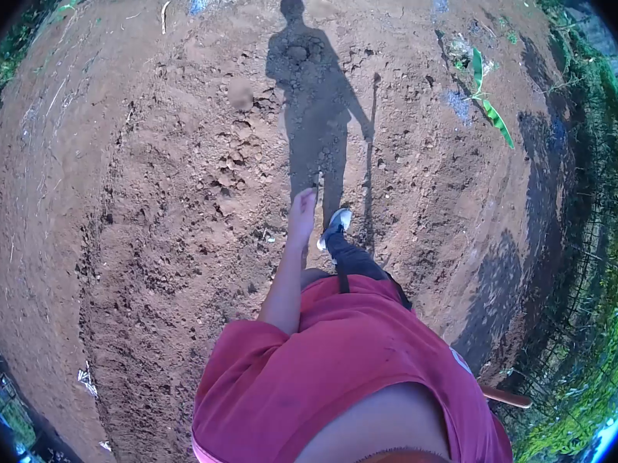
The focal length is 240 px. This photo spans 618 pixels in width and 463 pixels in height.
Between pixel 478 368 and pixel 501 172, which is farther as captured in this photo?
pixel 478 368

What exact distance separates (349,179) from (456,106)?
1.00 m

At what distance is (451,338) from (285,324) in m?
1.72

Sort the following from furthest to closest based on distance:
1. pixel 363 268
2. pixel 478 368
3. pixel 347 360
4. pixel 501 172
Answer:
pixel 478 368 → pixel 501 172 → pixel 363 268 → pixel 347 360

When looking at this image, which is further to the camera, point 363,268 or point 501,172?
point 501,172

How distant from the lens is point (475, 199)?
1356 millimetres

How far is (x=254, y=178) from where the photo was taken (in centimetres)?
126.2

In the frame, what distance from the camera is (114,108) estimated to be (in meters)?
1.05

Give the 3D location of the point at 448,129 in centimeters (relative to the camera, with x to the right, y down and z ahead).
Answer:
(97.9, -72.5, 135.5)

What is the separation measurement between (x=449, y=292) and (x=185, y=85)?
7.185 ft

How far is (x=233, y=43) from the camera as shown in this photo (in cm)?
109.6

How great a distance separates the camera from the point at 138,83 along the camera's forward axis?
1.08m

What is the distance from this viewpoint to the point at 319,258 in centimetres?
134.9

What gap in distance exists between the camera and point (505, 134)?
1.10 m

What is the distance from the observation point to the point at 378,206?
136.8 centimetres

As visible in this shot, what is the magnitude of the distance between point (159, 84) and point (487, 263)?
2.58 meters

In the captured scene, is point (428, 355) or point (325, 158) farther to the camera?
point (325, 158)

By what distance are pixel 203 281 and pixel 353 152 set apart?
3.830 feet

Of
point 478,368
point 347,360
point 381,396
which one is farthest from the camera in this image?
point 478,368

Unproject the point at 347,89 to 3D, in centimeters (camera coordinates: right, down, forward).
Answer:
(22.4, -82.9, 119.3)

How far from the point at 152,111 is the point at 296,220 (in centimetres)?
120.3

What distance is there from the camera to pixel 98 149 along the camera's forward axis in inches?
43.91

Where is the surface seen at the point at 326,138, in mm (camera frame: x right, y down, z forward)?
(95, -505, 1224)
